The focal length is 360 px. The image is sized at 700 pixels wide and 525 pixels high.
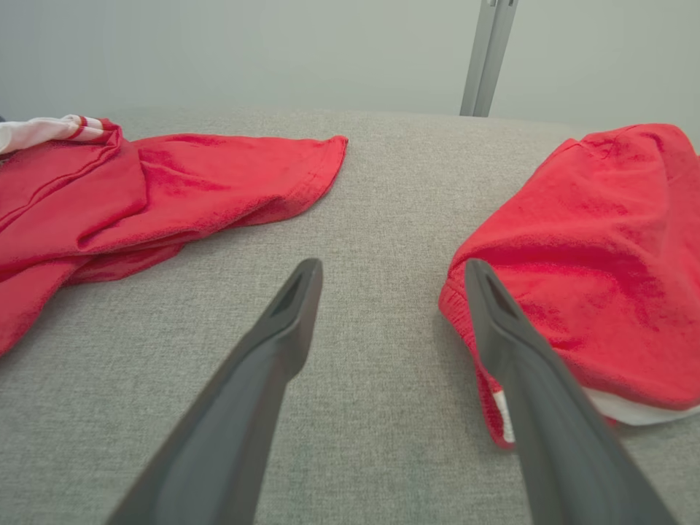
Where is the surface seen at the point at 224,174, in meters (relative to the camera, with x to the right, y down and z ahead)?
(-0.094, -0.066, 0.274)

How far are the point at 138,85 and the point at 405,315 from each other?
0.712 meters

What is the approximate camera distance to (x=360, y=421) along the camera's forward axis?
6.12 inches

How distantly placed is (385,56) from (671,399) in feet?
2.227

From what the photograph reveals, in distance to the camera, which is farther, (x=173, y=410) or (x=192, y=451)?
(x=173, y=410)

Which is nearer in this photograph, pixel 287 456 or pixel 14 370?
pixel 287 456

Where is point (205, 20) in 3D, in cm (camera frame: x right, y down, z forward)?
(-24.2, -40.7, 59.3)

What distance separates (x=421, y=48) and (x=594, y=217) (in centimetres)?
59.7

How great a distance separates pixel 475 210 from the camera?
0.252 m

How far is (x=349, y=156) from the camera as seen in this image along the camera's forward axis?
304 mm

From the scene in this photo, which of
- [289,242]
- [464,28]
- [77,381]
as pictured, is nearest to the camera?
[77,381]

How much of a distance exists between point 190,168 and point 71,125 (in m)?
0.076

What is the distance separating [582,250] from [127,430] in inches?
8.45

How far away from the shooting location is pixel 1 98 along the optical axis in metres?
0.646

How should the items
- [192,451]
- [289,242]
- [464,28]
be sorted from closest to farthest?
[192,451] → [289,242] → [464,28]

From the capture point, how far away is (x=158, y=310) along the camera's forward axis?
191mm

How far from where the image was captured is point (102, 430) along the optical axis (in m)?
0.153

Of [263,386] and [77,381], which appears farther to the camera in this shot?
[77,381]

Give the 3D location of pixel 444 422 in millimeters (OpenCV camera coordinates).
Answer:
(42, 71, 156)

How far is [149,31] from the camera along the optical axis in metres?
0.599

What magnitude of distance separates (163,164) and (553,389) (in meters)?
0.296

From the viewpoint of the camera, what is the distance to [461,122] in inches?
14.93

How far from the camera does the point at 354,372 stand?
0.169 m
